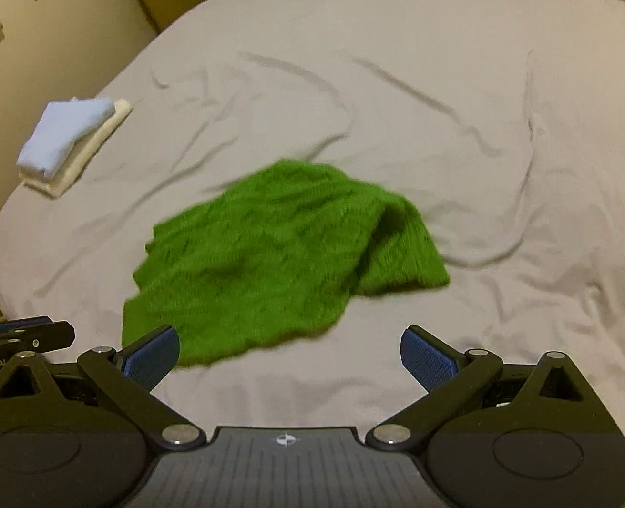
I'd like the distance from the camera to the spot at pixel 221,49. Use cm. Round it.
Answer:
81
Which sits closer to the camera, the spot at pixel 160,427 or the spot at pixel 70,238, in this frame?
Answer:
spot at pixel 160,427
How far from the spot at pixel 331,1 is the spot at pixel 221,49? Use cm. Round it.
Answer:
33
